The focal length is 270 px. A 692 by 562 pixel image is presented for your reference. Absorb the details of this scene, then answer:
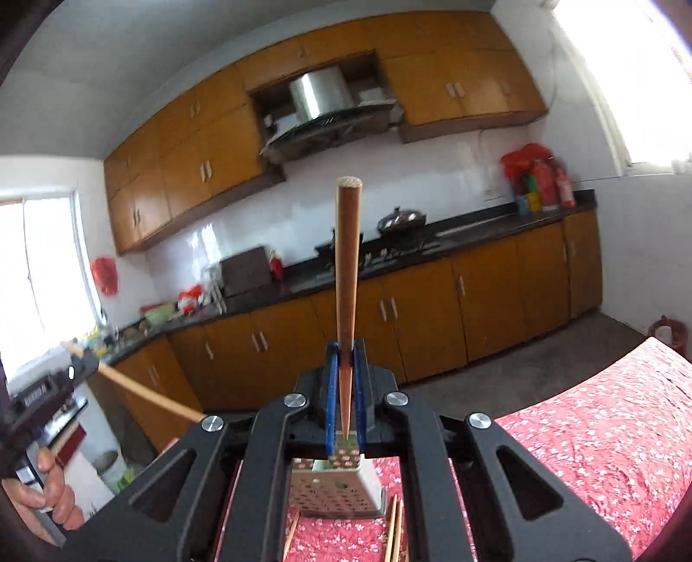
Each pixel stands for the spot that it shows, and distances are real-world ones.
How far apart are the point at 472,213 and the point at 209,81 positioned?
2.193 meters

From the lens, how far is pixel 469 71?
1.212 meters

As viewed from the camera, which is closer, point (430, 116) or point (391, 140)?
point (430, 116)

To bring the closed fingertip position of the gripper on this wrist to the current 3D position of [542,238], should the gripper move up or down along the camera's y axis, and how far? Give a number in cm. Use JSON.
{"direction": "up", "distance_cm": 28.3}

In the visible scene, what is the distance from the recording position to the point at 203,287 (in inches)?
80.04

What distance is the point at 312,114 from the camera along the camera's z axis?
144.8 cm

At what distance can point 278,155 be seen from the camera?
1.586m

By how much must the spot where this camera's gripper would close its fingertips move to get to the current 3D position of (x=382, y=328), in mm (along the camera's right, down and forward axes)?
(199, 216, 1289)

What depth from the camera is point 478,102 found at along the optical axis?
1266 millimetres

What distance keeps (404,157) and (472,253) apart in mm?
904

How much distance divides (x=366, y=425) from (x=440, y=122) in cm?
174.4

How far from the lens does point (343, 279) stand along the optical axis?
0.293 ft

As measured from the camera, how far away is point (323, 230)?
6.245 feet

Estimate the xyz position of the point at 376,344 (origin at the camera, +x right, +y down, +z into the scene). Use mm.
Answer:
(169, 347, 1443)

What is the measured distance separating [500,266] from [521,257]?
151 mm

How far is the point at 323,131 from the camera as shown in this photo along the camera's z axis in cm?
138.9

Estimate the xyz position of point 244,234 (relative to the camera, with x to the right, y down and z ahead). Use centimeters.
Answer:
(-79.4, -36.4, 197.5)

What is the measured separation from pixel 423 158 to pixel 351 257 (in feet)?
6.389

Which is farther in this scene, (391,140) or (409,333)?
(391,140)

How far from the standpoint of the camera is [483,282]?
131.1cm

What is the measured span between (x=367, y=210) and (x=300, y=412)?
6.105ft

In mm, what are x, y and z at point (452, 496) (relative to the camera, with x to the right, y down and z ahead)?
(24, 47, 41)

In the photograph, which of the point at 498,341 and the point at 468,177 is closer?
the point at 498,341

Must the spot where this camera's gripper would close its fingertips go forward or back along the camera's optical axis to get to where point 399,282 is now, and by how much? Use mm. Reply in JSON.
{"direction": "forward", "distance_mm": 1227}

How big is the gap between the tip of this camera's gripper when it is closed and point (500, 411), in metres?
1.308
